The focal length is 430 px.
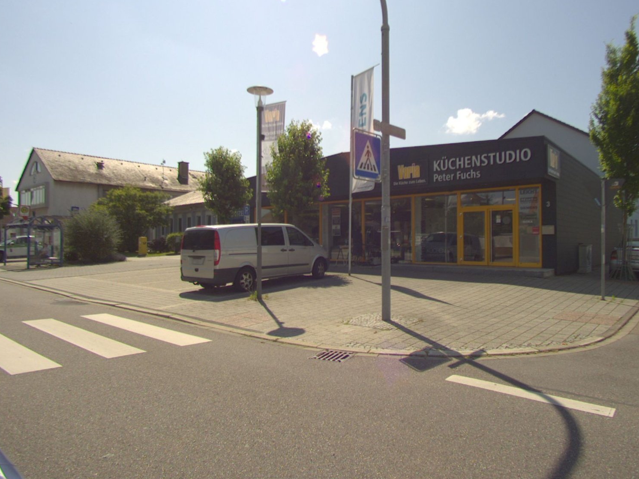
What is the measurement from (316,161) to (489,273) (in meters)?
7.07

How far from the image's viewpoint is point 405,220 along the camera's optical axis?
24.4 metres

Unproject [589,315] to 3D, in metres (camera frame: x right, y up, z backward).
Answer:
(5.34, -1.47, -8.41)

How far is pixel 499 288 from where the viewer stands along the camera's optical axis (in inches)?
465

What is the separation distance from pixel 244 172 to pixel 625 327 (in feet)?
54.2

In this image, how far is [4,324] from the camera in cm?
785

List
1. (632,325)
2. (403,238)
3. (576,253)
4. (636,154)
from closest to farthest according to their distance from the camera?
(632,325), (636,154), (576,253), (403,238)

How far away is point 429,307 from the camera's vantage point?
9333 mm

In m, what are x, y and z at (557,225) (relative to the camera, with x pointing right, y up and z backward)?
(7.90, 0.45, -14.10)

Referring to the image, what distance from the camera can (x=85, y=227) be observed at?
25.3 metres

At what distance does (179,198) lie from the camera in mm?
44939

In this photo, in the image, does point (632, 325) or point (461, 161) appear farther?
point (461, 161)

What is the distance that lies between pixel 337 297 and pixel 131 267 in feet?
48.9

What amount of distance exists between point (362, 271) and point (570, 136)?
2241 centimetres

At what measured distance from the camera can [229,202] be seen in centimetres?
1893

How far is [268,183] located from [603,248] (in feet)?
40.3

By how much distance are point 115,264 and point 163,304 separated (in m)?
16.3

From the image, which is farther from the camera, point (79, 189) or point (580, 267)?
point (79, 189)

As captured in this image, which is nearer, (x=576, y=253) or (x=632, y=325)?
(x=632, y=325)

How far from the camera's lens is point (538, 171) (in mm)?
13098

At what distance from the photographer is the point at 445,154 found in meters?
15.1

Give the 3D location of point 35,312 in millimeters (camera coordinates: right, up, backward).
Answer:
(-6106, -1534, -9285)

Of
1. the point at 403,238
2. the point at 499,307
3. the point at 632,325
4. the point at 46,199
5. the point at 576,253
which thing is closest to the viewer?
the point at 632,325
